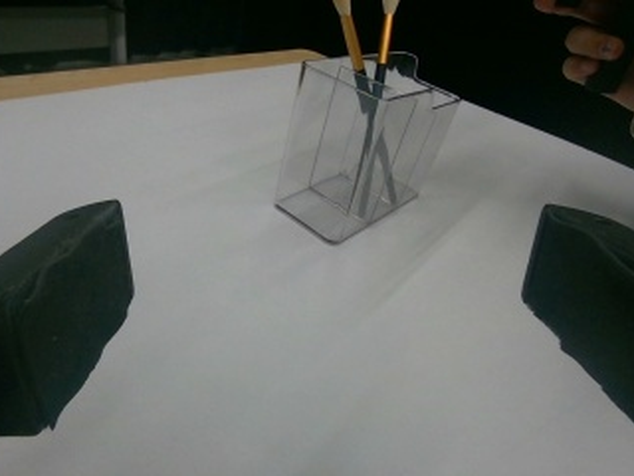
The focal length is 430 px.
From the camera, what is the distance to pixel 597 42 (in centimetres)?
32.4

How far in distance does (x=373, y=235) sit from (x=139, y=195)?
0.542 feet

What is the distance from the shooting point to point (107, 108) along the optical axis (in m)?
0.38

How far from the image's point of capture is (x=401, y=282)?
0.28 m

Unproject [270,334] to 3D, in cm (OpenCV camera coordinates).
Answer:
(-2.4, 4.9, 21.8)

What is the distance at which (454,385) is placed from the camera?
21.9 cm

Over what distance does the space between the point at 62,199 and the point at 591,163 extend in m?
0.58

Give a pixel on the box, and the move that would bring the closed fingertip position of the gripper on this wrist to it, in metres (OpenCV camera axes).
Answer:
(323, 199), offset (0.000, -0.027, 0.169)

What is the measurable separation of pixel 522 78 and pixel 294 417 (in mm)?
1007

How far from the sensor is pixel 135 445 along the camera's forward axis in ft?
0.52

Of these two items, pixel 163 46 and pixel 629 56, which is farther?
pixel 163 46

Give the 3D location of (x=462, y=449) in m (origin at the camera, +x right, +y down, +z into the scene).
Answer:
(0.064, 0.094, 0.192)

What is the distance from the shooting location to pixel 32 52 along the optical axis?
1.52 m

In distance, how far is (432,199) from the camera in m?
0.38

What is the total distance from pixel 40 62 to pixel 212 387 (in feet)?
6.67

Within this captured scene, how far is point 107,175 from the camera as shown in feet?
0.97

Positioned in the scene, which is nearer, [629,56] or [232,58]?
[629,56]

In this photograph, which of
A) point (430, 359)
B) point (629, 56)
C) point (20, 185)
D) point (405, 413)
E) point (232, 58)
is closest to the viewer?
point (405, 413)
